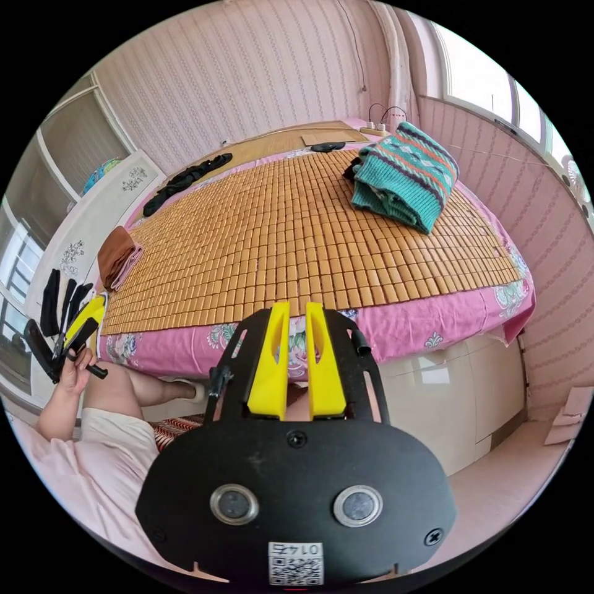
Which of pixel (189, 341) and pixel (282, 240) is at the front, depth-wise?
pixel (189, 341)
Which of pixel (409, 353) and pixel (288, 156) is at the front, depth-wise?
pixel (409, 353)
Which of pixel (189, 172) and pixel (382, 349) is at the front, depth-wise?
pixel (382, 349)
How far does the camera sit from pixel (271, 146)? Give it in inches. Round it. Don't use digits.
thirty-two inches
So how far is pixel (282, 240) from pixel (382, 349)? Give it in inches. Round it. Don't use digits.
thirteen inches
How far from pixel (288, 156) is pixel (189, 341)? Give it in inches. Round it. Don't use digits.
thirty-five inches
